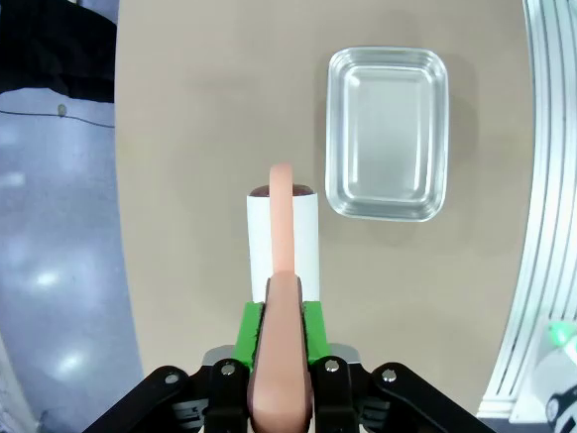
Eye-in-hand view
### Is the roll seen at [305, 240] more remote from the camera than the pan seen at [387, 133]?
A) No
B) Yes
A)

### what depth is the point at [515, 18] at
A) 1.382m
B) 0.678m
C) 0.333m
C)

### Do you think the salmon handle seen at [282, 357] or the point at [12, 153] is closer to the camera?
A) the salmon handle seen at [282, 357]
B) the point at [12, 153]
A)

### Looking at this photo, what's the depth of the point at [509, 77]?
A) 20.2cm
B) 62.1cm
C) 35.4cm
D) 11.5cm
C)

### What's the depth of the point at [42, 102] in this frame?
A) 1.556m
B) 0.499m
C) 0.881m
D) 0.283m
A)

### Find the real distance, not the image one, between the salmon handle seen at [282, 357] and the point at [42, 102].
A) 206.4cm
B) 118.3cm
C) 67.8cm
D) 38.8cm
A)

